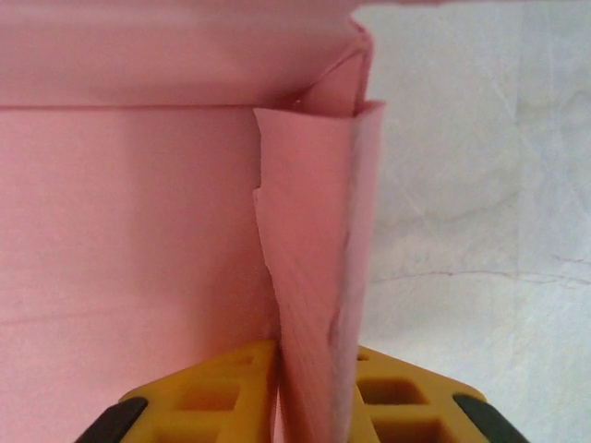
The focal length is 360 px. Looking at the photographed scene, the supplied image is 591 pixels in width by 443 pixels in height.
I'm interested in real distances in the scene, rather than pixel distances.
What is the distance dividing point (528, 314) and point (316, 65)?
0.099 m

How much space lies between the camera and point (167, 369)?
0.289 feet

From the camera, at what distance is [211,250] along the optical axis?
0.081m

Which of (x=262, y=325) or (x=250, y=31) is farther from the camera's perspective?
(x=262, y=325)

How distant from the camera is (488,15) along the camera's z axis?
0.254 ft

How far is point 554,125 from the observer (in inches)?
3.57

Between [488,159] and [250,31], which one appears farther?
[488,159]

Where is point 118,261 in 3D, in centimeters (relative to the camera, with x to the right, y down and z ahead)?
(-3.7, 0.8, 7.7)

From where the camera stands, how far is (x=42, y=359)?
8.0 centimetres

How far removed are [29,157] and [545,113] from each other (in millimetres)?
115

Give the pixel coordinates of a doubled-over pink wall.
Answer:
(319, 240)

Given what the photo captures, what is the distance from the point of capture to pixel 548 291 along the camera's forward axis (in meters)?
0.110

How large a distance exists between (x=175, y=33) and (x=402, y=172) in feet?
0.182

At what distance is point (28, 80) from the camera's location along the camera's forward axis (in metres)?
0.064

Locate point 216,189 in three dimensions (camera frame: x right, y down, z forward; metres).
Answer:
(-0.016, -0.007, 0.077)

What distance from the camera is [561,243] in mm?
105
